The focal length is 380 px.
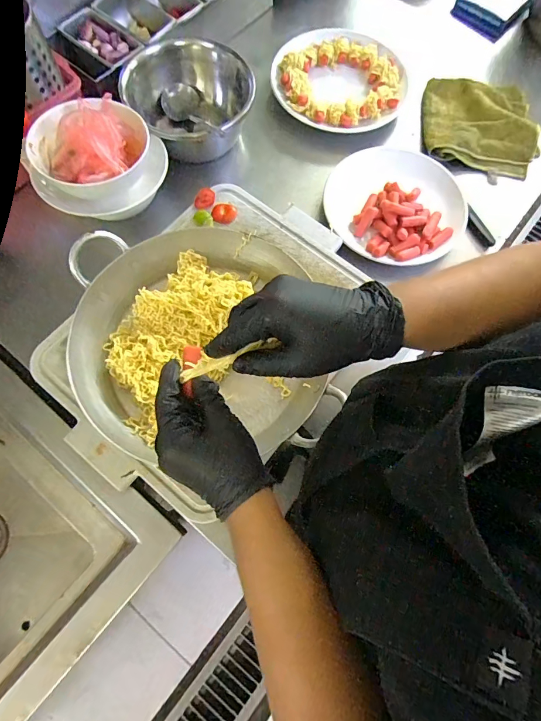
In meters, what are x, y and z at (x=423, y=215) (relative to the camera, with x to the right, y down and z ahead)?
(0.250, -0.239, 0.617)

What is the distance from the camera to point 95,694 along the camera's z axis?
115.4 cm

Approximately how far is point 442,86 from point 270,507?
83.7cm

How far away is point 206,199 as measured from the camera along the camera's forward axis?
611mm

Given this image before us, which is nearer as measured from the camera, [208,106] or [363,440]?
[363,440]

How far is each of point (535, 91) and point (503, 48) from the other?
12.0 centimetres

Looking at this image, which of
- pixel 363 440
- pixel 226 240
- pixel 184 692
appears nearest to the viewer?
pixel 363 440

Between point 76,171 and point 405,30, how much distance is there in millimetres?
917

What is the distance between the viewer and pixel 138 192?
58.6cm

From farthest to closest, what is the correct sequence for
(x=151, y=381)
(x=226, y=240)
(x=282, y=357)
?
(x=226, y=240)
(x=151, y=381)
(x=282, y=357)

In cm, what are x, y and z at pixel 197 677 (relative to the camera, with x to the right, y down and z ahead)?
(-23.4, 100.8, 119.5)

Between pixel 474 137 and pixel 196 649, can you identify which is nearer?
pixel 474 137

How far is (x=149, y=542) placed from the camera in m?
0.496

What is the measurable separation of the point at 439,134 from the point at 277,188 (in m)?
0.315

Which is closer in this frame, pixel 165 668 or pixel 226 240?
pixel 226 240

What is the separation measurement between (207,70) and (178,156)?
0.598 ft

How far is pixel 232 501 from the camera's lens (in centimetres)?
28.6

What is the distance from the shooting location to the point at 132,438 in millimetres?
459

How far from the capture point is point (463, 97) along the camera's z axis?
70.7 cm

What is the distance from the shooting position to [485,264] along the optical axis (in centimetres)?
31.9

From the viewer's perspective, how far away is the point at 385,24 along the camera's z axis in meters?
0.943

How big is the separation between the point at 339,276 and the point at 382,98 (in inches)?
15.24

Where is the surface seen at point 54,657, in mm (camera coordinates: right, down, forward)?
(-259, 355, 449)
